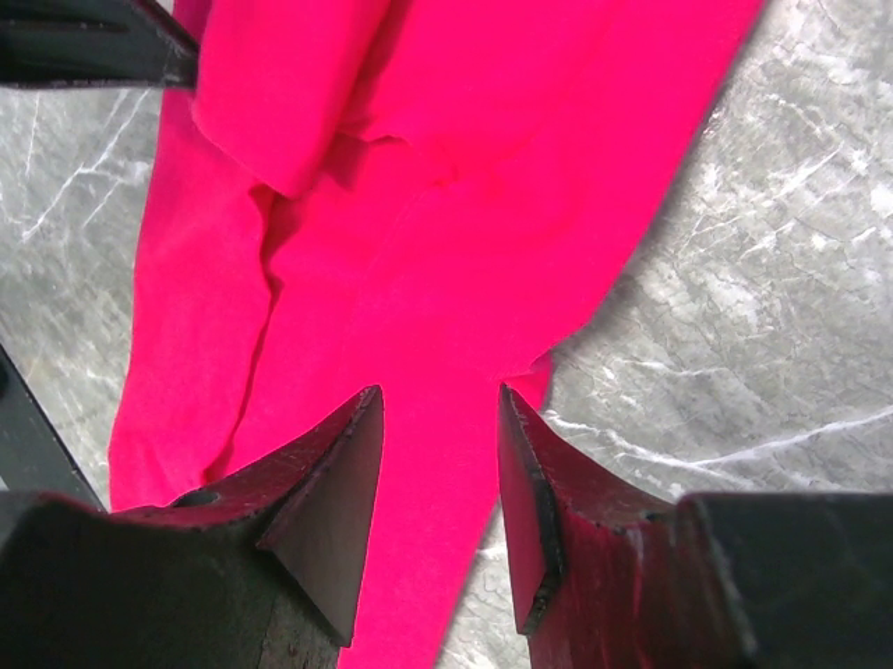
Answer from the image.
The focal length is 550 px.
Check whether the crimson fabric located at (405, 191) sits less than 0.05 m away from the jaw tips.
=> nope
